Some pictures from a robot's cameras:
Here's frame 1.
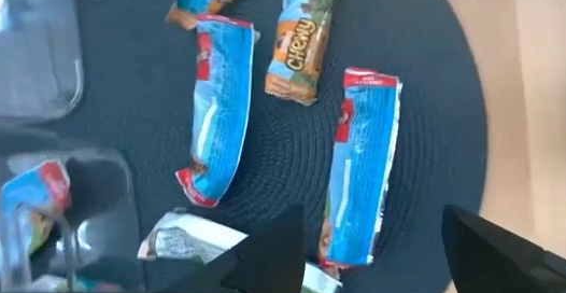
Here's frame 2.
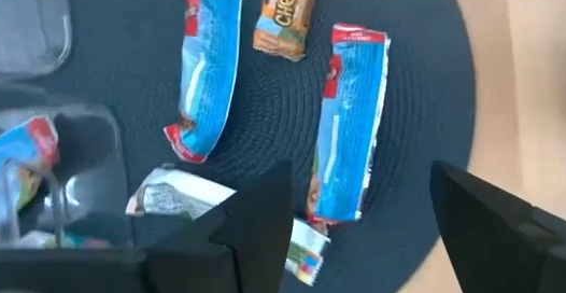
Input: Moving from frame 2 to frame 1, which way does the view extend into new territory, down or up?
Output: up
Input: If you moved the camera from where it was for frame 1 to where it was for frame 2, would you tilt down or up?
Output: down
